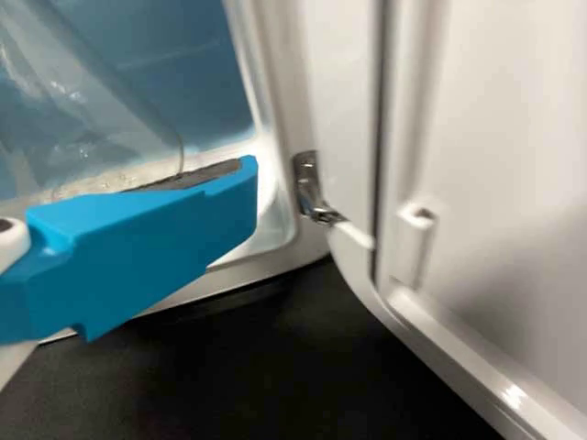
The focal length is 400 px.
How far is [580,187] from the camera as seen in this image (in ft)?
0.255

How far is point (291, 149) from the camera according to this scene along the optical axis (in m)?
0.152

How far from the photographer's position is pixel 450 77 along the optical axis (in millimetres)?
87

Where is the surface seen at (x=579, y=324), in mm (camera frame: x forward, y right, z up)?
(97, 69, -25)

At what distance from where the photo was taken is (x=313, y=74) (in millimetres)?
123

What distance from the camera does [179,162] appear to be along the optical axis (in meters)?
0.238

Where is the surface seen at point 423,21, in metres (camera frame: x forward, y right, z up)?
(0.081, 0.027, 0.040)

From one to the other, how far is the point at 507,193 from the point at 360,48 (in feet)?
0.160

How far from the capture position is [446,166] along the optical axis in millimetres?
103

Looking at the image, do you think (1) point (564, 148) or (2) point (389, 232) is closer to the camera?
(1) point (564, 148)

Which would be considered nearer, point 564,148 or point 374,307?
point 564,148

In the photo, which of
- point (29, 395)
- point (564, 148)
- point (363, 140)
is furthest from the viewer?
point (29, 395)

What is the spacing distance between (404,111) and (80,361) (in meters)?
0.190

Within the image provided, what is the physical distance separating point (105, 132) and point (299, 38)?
189 millimetres

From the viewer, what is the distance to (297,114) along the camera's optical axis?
0.459ft

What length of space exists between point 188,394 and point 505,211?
15.1cm

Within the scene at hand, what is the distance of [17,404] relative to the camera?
0.616 feet

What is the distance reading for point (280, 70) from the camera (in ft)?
0.424

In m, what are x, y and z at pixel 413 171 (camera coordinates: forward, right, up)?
(0.111, 0.034, 0.014)

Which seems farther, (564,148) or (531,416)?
(531,416)

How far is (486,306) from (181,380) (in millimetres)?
135

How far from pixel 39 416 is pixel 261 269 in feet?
0.393

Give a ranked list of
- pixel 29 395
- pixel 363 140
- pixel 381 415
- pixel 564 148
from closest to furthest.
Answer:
pixel 564 148, pixel 363 140, pixel 381 415, pixel 29 395
